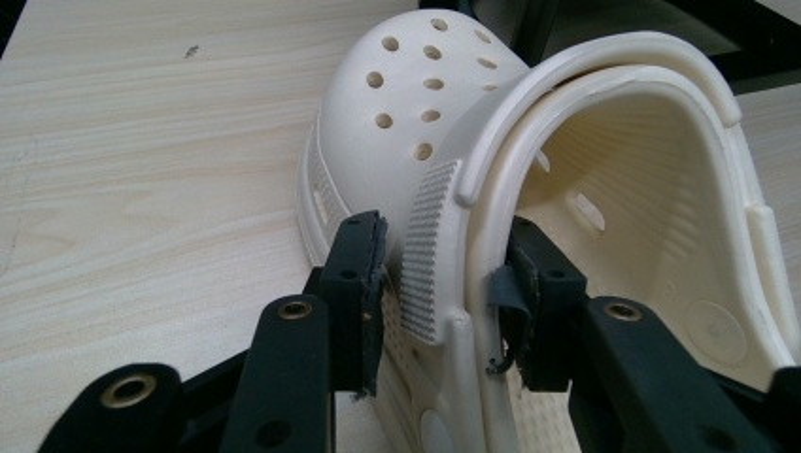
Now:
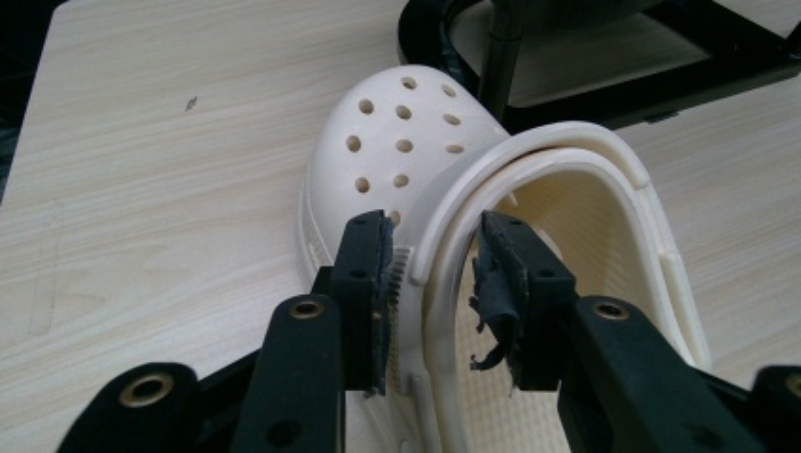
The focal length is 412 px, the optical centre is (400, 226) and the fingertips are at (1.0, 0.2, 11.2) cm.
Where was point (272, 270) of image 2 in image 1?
[270, 225]
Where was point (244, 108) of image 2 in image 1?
[250, 60]
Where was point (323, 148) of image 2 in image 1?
[339, 83]
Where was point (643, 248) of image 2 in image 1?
[727, 197]
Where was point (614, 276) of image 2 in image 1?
[679, 236]
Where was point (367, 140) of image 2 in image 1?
[391, 77]
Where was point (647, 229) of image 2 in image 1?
[733, 174]
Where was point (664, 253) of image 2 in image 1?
[751, 206]
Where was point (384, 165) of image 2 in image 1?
[410, 101]
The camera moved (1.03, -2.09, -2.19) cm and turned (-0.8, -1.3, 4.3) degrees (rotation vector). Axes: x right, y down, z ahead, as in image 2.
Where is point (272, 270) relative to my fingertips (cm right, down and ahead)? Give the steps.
In image 1: (270, 225)
Lens distortion: small
With the camera's turn undone = (270, 225) rotated by (0.8, 1.3, -4.3) degrees = (280, 229)
Shift in y = 229 − 270 = -41 px
Pixels from centre = 229 − 226 = 3 px
Depth = (focal length × move down − pixels from centre × move ahead) / shift = (412 × (-2.09) − 3 × (-2.19)) / (-41) = (-861.08 − (-6.57)) / (-41) = -854.51 / (-41) = 20.8 cm
Right of the camera = (x − centre x) × depth / focal length = (272 − 400) × 20.8 / 412 = -6.5 cm
Down from the camera = (y − centre y) × depth / focal length = (270 − 226) × 20.8 / 412 = 2.2 cm
From the fingertips = (right, down, depth) − fingertips = (-6.5, 2.2, 20.8) − (1.0, 0.2, 11.2) = (-7.5, 2.0, 9.6) cm
Between the fingers? no
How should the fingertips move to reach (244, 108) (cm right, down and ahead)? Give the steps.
In image 1: (250, 60)
Lens distortion: small
With the camera's turn undone = (250, 60) rotated by (0.8, 1.3, -4.3) degrees = (248, 66)
Shift in y = 66 − 108 = -42 px
Pixels from centre = 66 − 226 = -160 px
Depth = (focal length × move down − pixels from centre × move ahead) / shift = (412 × (-2.09) − (-160) × (-2.19)) / (-42) = (-861.08 − 350.4) / (-42) = -1211.48 / (-42) = 28.8 cm
Right of the camera = (x − centre x) × depth / focal length = (244 − 400) × 28.8 / 412 = -10.9 cm
Down from the camera = (y − centre y) × depth / focal length = (108 − 226) × 28.8 / 412 = -8.2 cm
From the fingertips = (right, down, depth) − fingertips = (-10.9, -8.2, 28.8) − (1.0, 0.2, 11.2) = (-11.9, -8.4, 17.6) cm
Between the fingers? no
